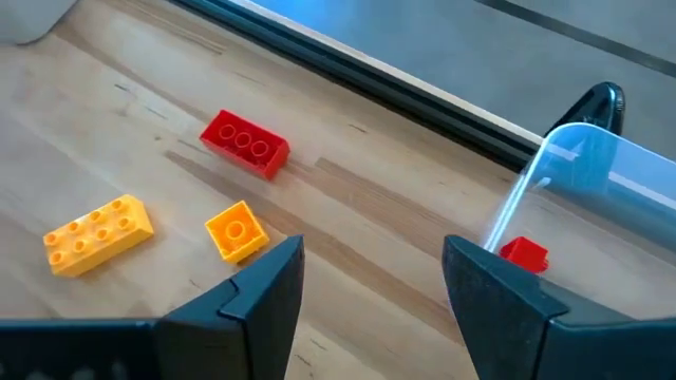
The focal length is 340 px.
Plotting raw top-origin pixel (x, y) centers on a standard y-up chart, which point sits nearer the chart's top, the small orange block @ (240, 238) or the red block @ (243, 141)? the small orange block
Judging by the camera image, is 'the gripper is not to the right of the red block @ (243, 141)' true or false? false
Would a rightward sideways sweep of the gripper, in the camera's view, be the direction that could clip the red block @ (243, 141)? no
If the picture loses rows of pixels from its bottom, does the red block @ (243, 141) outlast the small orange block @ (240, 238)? yes
